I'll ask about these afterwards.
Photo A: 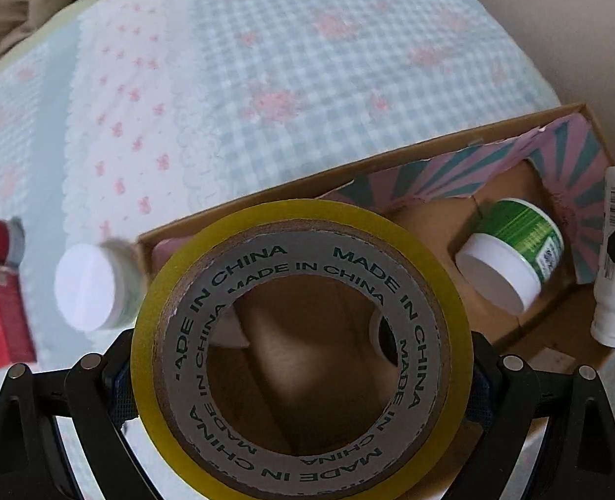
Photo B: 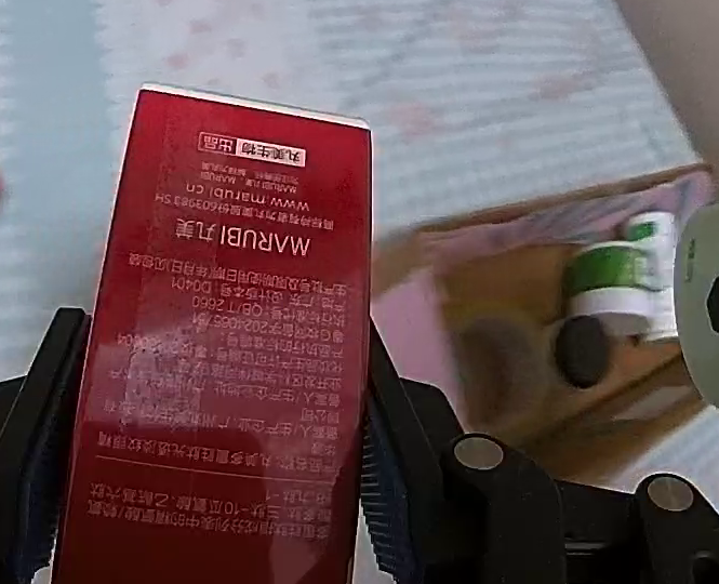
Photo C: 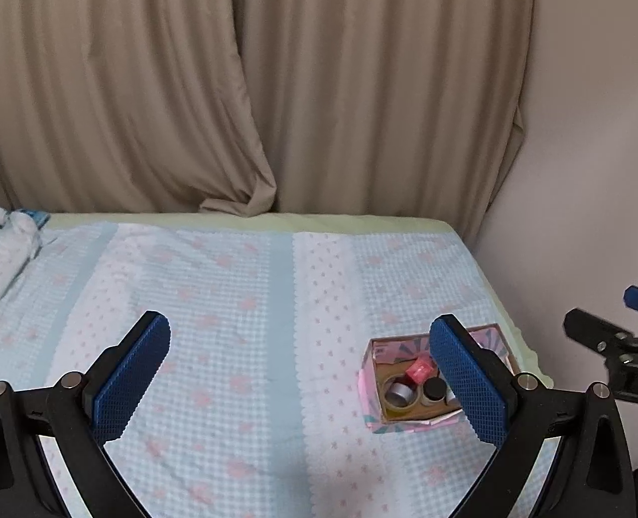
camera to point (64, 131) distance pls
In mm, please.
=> 751 millimeters
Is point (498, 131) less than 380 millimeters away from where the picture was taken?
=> no
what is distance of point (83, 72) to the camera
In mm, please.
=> 629 millimeters
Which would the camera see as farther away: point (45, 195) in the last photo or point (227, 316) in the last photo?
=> point (45, 195) in the last photo
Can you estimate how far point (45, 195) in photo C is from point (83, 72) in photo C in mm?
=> 557 millimeters
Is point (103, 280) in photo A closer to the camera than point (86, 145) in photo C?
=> yes
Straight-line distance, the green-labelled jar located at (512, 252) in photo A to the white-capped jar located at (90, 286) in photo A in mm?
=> 283 millimeters
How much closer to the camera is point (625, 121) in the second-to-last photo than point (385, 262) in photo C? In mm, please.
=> 281 millimeters
